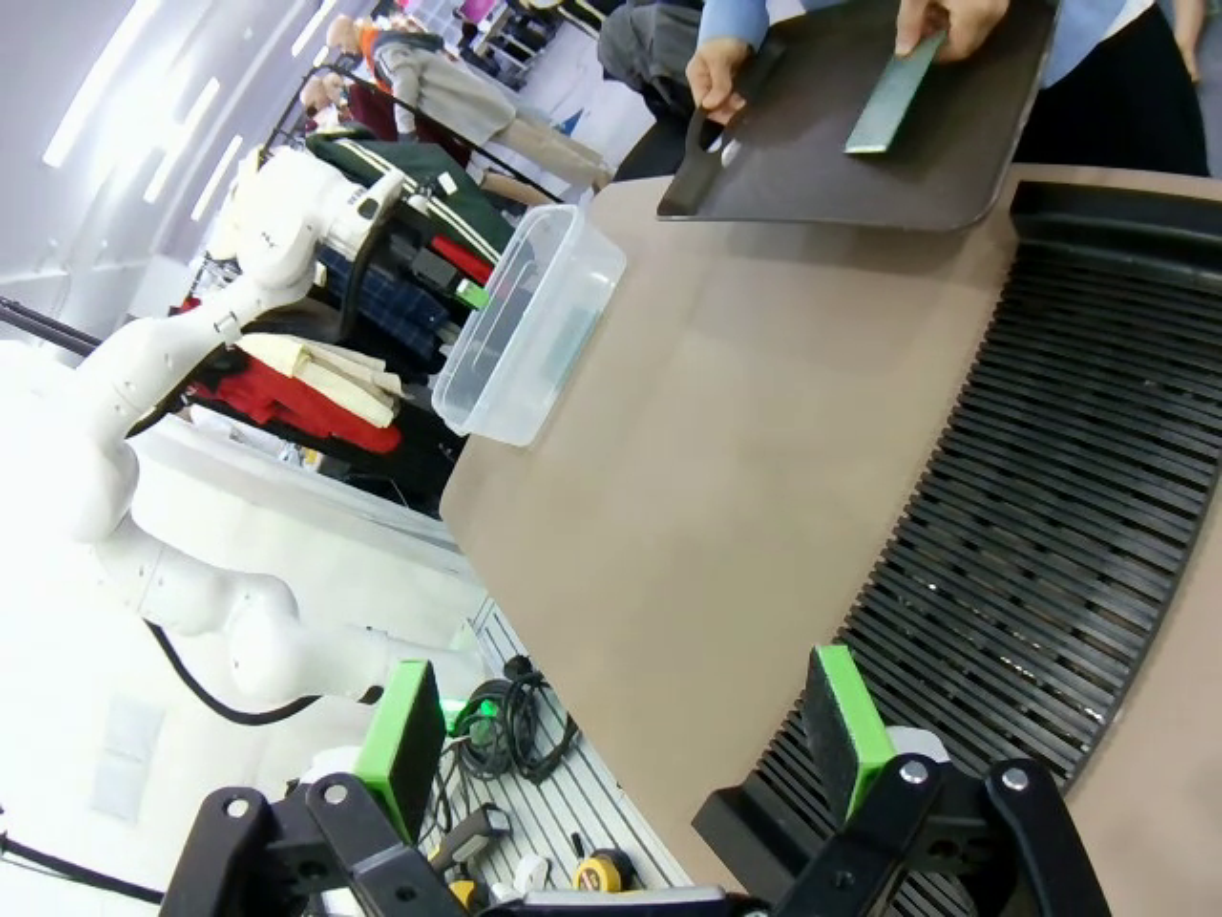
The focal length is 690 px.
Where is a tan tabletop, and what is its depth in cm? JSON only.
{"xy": [764, 419], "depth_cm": 57.5}
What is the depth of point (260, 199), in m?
0.735
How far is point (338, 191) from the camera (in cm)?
75.9
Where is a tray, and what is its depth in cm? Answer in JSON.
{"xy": [860, 172], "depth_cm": 47.8}
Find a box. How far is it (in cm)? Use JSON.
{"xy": [526, 325], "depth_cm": 81.6}
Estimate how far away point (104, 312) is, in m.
3.101
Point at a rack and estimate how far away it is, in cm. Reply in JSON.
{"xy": [1070, 518], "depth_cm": 31.7}
